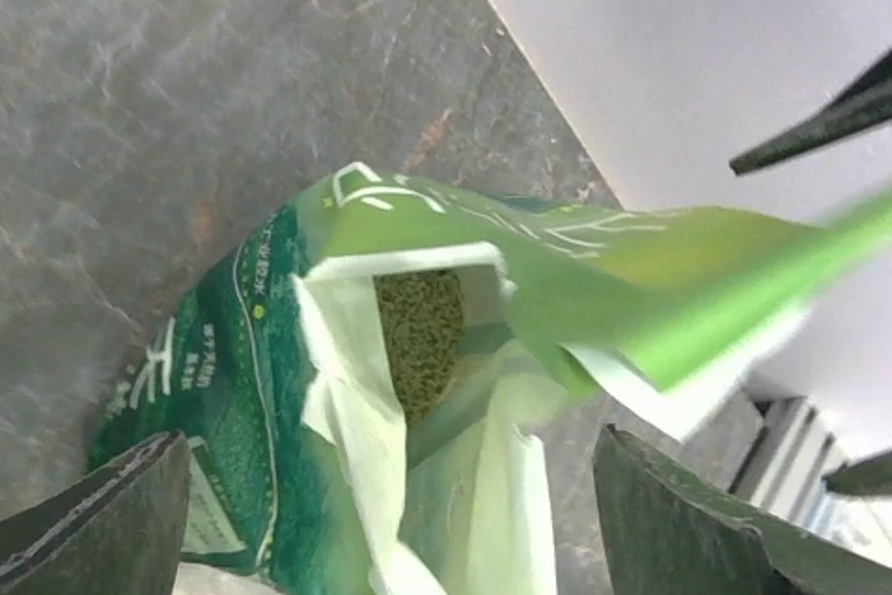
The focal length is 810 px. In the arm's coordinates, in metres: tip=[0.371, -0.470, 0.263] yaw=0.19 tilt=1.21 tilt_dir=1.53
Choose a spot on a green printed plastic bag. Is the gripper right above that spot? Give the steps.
Green printed plastic bag: pixel (376, 511)
Where the gripper would land: (110, 522)
Offset right in the picture ~ 0.013 m
Offset up in the picture ~ -0.009 m
Picture right, in the arm's axes = (cos(yaw), sin(yaw)) = (cos(0.19), sin(0.19)) = (0.982, 0.189)
Picture up, in the arm's axes = (-sin(yaw), cos(yaw)) = (-0.189, 0.982)
Move = offset right * picture right + offset up * picture up = 0.013 * (0.982, 0.189) + (-0.009) * (-0.189, 0.982) = (0.014, -0.006) m
Target = tip + move = (0.371, -0.470) + (0.014, -0.006) = (0.385, -0.476) m
Distance to move = sqrt(0.014**2 + (-0.006)**2) = 0.015 m
Lined up (within 0.02 m)? 0.015 < 0.02, so yes
